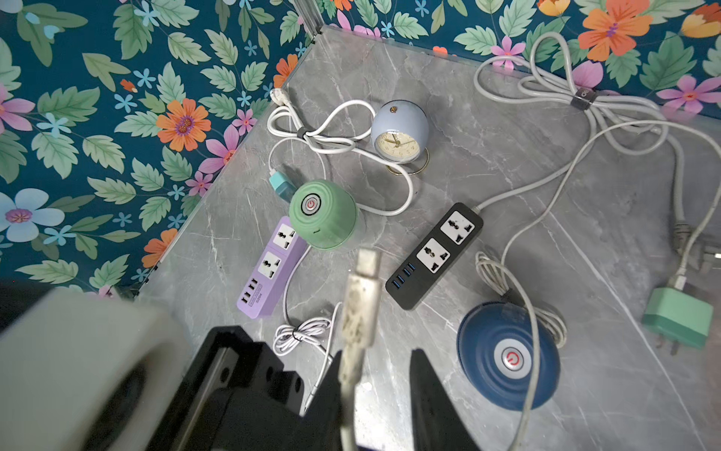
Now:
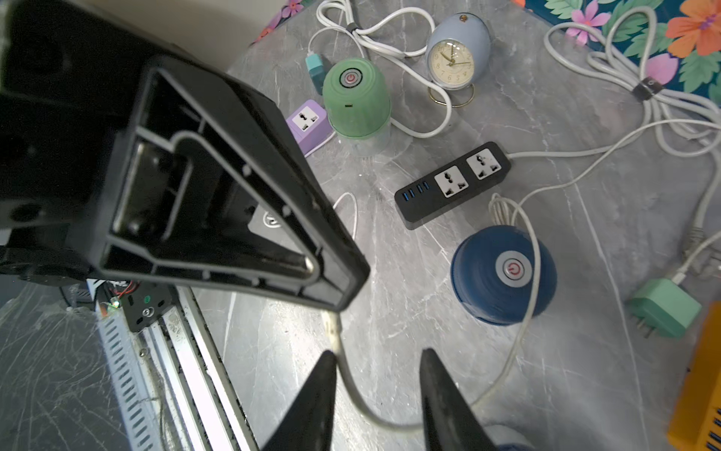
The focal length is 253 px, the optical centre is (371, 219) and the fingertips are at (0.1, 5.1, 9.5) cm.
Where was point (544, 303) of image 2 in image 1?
[552, 387]
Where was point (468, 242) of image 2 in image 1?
[465, 326]
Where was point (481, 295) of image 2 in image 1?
[489, 389]
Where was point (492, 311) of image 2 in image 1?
[503, 404]
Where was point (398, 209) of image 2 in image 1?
[393, 298]
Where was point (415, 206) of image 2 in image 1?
[408, 291]
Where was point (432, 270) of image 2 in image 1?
[444, 346]
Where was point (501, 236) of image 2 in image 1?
[493, 321]
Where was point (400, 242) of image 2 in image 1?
[405, 327]
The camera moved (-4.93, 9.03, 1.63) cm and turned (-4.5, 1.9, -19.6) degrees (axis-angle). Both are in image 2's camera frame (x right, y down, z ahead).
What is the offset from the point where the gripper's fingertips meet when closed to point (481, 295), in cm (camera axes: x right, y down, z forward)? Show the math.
Match in image 1: (489, 389)
Lens distortion: small
Without the rotation = (489, 389) rotated by (4.5, -1.9, 19.6) degrees = (417, 386)
Parallax in y = 386 - 295 = 91 px
Pixels from centre = 386 - 219 = 167 px
Depth = (focal length * move down - pixels from centre * move ahead) / parallax = (253 * 9.03 - 167 * 1.63) / 91 = (2284.59 - 272.21) / 91 = 2012.38 / 91 = 22.1 cm
Right of the camera: about 9.6 cm
Down from the camera: about 6.2 cm
From the fingertips = (right, down, depth) - fingertips = (9.6, 6.2, 22.1) - (0.1, 5.1, 9.5) = (9.5, 1.1, 12.6) cm
Between the fingers? no
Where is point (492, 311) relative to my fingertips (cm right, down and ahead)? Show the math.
Match in image 1: (503, 404)
Lens distortion: small
Without the rotation = (503, 404) rotated by (4.5, -1.9, 19.6) degrees = (424, 403)
Parallax in y = 403 - 311 = 92 px
Pixels from centre = 403 - 219 = 184 px
Depth = (focal length * move down - pixels from centre * move ahead) / parallax = (253 * 9.03 - 184 * 1.63) / 92 = (2284.59 - 299.92) / 92 = 1984.67 / 92 = 21.6 cm
Right of the camera: about 10.3 cm
Down from the camera: about 7.3 cm
From the fingertips = (right, down, depth) - fingertips = (10.3, 7.3, 21.6) - (0.1, 5.1, 9.5) = (10.2, 2.2, 12.1) cm
Between the fingers? no
